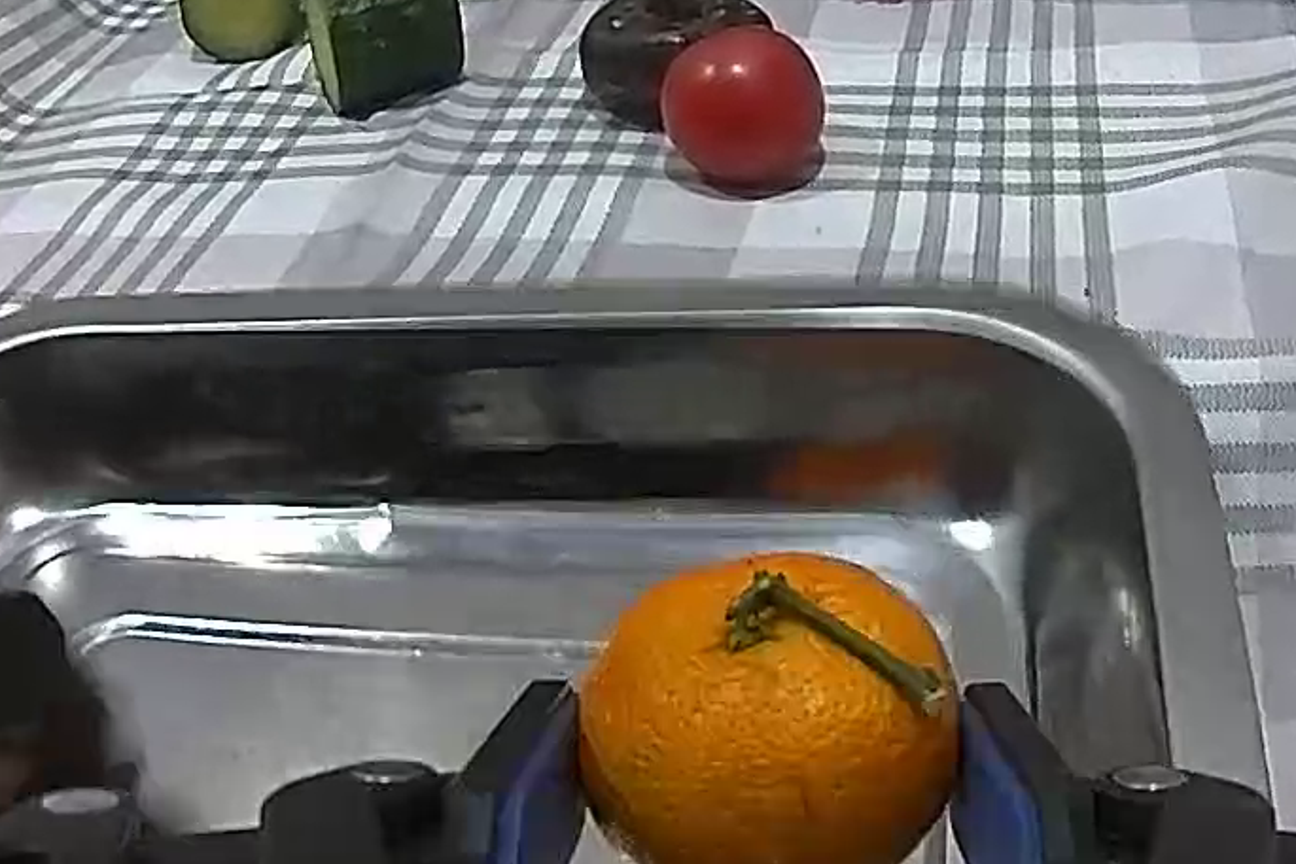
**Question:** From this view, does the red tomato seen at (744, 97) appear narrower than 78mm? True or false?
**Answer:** true

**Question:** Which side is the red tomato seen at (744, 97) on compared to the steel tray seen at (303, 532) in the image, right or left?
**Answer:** right

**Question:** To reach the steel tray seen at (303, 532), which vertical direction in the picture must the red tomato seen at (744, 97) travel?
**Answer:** down

